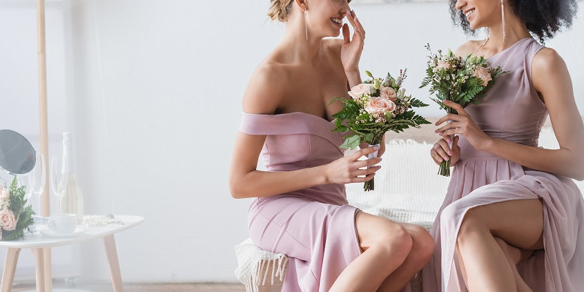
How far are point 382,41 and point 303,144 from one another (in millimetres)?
1529

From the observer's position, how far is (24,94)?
296 centimetres

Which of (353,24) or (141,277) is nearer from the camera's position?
(353,24)

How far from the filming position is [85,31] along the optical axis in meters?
3.18

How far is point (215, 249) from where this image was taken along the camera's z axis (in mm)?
3361

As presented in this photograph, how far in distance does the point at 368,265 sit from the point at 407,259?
14cm

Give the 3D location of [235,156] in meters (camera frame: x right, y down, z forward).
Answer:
(-0.15, 0.03, 1.90)

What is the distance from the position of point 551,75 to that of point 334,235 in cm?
74

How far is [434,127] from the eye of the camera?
324cm

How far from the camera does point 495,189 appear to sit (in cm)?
175

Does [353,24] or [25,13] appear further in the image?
[25,13]

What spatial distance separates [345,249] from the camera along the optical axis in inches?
67.9

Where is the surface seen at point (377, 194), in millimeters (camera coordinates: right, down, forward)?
(360, 202, 2909)

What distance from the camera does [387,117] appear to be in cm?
176

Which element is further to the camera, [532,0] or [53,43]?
[53,43]

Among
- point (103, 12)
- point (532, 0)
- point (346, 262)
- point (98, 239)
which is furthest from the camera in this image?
point (103, 12)

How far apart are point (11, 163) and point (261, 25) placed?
1376mm

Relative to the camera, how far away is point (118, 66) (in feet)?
10.8

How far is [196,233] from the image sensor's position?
336cm

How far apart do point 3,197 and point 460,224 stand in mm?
1464

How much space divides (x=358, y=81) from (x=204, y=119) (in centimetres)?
144

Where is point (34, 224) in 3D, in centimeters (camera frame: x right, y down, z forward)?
(-89, 27, 240)

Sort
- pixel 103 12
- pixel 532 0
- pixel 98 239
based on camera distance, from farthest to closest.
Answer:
pixel 103 12 > pixel 98 239 > pixel 532 0
